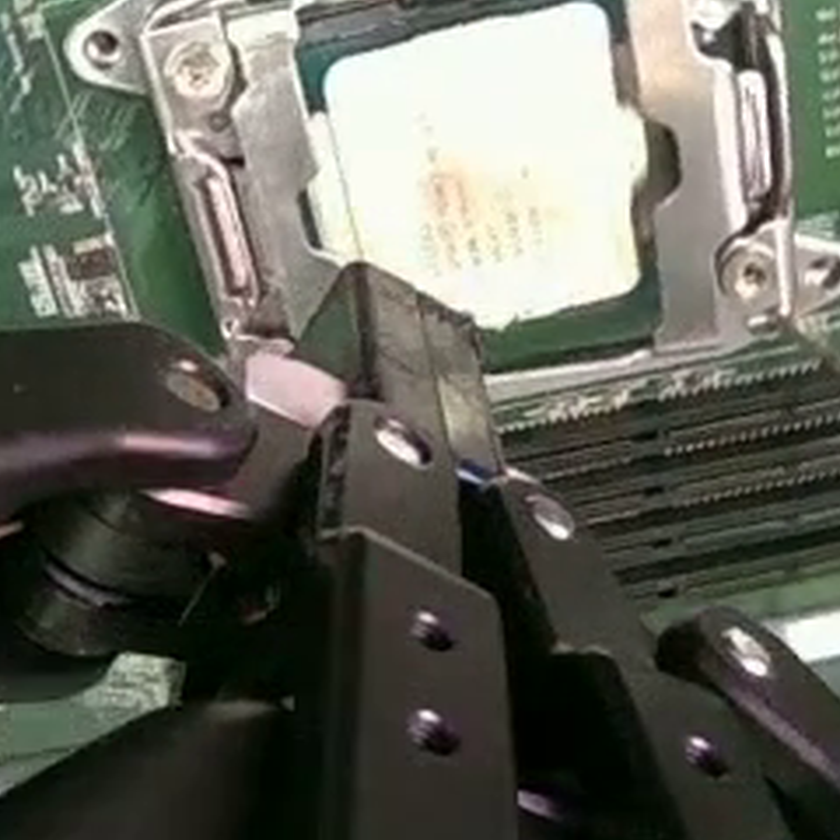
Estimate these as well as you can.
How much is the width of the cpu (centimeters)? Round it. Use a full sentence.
The width of the cpu is 5 centimeters.
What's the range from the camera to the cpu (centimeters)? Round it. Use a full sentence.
The z-distance from the camera to the cpu is 19 centimeters.
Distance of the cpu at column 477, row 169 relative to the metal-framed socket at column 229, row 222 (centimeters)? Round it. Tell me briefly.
Straight-line distance, the metal-framed socket to the cpu: 4 centimeters.
